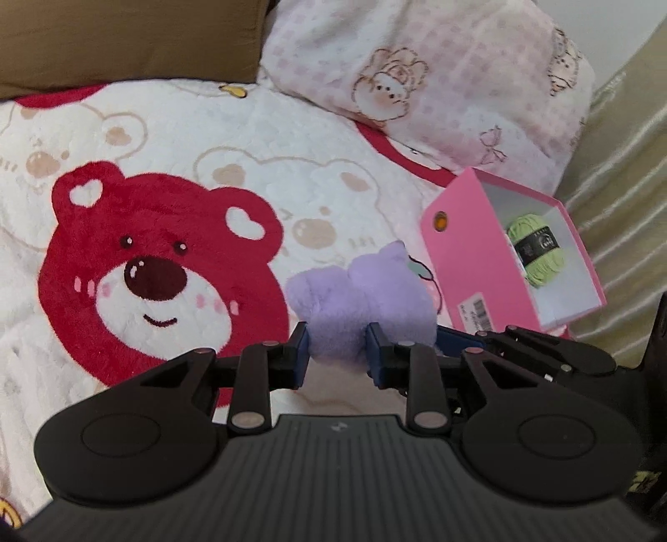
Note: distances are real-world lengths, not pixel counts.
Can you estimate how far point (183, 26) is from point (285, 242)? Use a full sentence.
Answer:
As the crow flies, point (285, 242) to point (183, 26) is 30.0 centimeters.
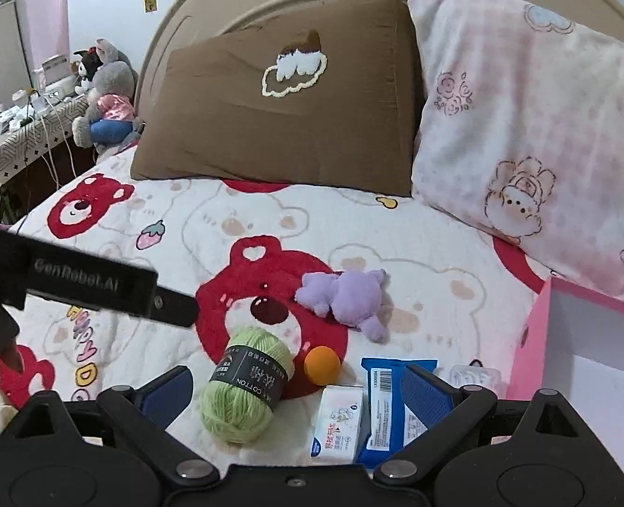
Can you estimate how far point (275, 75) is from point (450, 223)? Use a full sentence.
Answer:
As the crow flies, point (450, 223) to point (275, 75) is 40.2 centimeters.
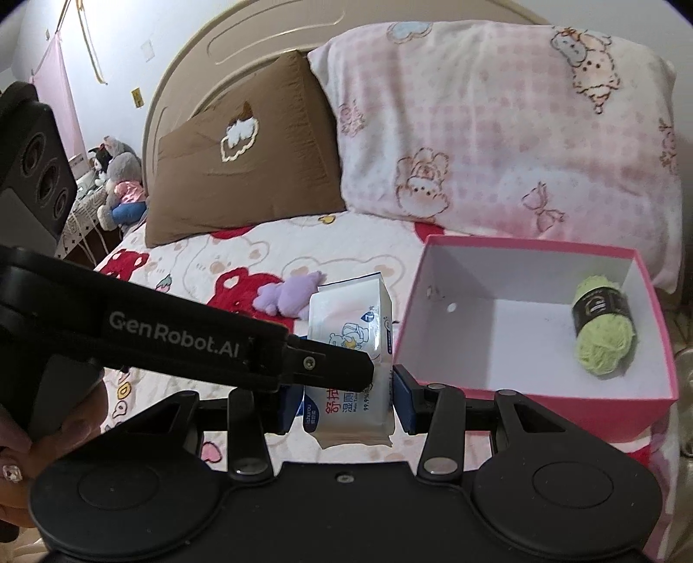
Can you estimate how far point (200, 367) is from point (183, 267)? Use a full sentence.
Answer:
As the crow flies, point (183, 267) to point (200, 367) is 73.1 centimeters.
